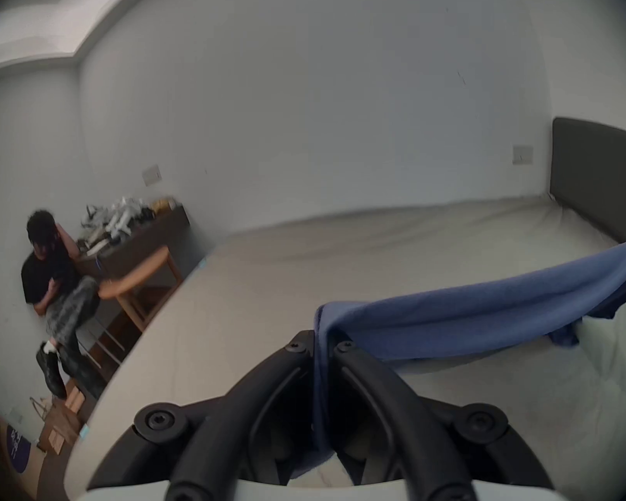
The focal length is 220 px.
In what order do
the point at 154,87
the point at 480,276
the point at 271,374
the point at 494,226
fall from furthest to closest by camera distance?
the point at 154,87 → the point at 494,226 → the point at 480,276 → the point at 271,374

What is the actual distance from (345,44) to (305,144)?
51.9cm

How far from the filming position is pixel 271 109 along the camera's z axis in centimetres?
87.0

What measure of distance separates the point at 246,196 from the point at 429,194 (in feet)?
3.123

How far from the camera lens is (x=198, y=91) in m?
0.836

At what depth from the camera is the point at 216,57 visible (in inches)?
28.97

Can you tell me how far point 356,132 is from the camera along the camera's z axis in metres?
0.885

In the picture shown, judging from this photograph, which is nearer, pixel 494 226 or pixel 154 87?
pixel 494 226

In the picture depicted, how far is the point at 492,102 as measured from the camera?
0.666 meters

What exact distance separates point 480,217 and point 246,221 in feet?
3.927

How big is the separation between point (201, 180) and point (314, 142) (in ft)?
2.182

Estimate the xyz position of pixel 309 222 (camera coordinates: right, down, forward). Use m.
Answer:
(-0.016, -0.141, 1.094)

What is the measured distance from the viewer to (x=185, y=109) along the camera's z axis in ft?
2.916

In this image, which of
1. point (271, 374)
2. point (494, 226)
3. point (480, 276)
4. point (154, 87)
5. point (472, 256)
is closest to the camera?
point (271, 374)

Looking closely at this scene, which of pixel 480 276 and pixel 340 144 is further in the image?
pixel 340 144

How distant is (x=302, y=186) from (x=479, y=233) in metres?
0.830

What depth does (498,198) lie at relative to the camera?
901mm

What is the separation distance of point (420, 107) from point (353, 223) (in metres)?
0.633

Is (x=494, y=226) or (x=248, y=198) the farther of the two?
(x=248, y=198)

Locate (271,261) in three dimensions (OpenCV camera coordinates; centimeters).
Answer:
(-16.4, 4.5, 86.2)

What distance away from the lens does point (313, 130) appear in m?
0.903

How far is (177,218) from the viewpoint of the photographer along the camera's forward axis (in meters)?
1.147

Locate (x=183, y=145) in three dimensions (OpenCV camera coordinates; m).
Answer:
(-0.731, -0.571, 0.997)
